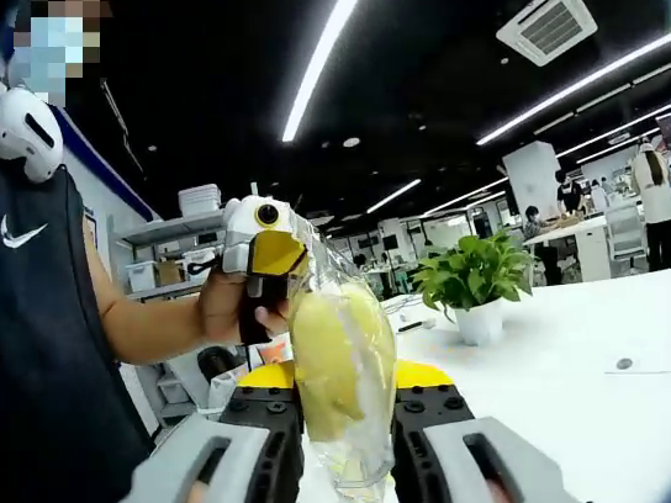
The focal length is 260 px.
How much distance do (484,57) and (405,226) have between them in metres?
4.39

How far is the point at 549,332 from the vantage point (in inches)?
19.73

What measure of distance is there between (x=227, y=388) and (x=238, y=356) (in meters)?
0.35

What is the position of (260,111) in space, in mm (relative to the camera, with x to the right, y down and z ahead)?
(-794, -1457, 2360)

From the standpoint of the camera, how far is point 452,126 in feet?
10.95

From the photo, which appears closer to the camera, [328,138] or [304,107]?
[304,107]

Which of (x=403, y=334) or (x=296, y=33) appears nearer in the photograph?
(x=403, y=334)

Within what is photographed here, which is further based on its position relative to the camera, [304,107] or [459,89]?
[459,89]

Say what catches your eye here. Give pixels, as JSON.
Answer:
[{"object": "white table", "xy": [591, 376]}]

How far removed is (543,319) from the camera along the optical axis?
0.59 metres

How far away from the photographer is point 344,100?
249.8 centimetres

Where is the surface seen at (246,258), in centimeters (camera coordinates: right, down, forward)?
(-6.6, 0.5, 18.4)

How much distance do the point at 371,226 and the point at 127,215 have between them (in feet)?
16.68

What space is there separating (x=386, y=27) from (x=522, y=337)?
2263 millimetres

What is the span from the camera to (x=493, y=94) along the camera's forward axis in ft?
8.16

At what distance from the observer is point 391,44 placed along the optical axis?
1704 mm

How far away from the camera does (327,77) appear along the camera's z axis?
2.07 meters

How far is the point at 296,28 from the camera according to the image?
4.602 feet
